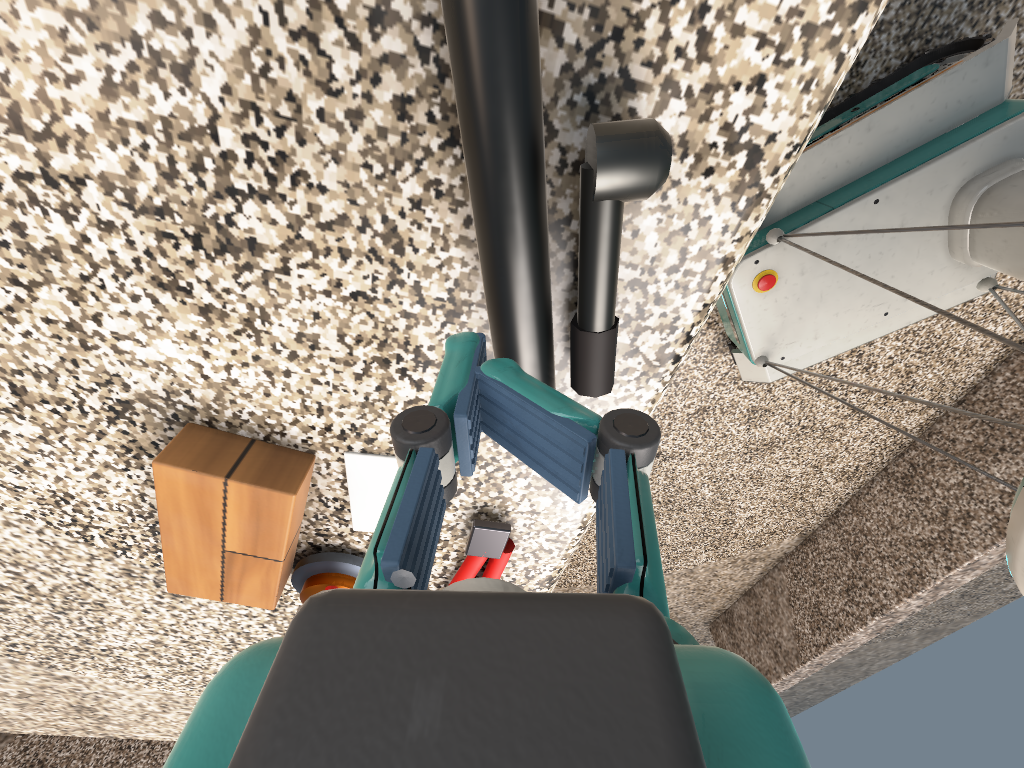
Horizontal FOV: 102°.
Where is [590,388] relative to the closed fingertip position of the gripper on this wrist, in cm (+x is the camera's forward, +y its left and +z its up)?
(8.0, -4.2, -0.2)

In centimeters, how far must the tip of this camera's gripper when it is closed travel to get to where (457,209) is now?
10.2

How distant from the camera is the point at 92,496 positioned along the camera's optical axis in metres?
0.308

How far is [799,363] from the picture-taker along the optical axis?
1.002m

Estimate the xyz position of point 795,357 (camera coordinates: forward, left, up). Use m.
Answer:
(0.915, -0.629, 0.059)

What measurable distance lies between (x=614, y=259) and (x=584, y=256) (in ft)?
0.042

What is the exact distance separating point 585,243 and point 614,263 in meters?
0.015

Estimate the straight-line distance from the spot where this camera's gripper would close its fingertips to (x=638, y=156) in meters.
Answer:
0.094

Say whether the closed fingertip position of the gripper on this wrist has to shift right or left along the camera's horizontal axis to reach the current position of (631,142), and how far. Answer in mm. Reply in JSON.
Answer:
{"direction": "right", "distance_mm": 43}

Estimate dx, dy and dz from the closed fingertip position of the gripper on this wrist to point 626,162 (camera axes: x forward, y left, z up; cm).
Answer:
(1.0, -4.1, 8.0)

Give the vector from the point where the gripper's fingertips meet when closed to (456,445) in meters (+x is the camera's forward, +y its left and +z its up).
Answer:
(-0.014, 0.016, -0.017)

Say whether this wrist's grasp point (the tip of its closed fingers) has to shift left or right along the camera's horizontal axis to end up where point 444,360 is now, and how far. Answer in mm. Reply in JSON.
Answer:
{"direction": "left", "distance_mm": 21}

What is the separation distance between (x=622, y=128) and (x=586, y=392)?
119 mm

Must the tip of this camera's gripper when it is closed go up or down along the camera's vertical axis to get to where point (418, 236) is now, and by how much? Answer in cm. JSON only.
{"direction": "up", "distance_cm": 7.2}

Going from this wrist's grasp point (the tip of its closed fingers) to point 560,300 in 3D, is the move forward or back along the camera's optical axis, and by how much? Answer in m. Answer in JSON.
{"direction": "forward", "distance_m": 0.083}

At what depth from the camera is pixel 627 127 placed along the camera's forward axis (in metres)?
0.147

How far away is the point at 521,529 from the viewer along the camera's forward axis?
13.37 inches

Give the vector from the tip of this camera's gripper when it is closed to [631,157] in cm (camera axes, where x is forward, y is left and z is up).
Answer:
(1.0, -4.3, 8.1)

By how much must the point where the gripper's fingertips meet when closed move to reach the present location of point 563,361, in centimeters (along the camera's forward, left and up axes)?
(10.6, -3.1, 1.4)

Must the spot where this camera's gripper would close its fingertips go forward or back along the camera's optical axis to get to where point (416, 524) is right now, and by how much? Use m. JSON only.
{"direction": "back", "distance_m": 0.054}
